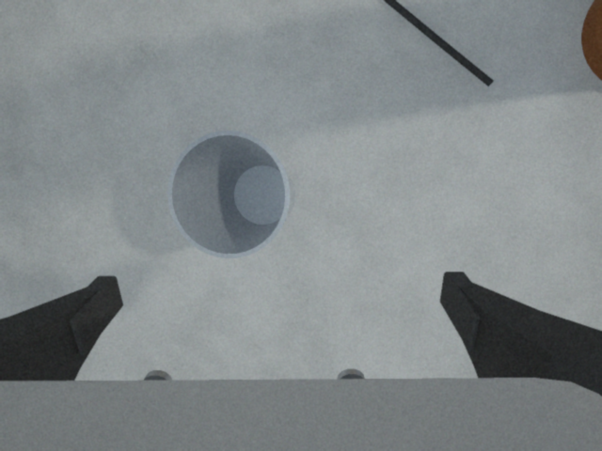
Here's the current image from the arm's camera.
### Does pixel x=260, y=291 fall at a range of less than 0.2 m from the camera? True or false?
false

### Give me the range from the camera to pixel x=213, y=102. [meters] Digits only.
0.325

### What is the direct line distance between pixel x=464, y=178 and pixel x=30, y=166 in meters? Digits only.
0.402

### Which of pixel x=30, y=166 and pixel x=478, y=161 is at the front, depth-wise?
pixel x=478, y=161

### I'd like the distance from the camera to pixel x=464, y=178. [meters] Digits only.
0.297

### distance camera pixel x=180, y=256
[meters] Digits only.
0.342

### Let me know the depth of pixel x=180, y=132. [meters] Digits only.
0.332

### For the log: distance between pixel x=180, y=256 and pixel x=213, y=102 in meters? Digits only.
0.142

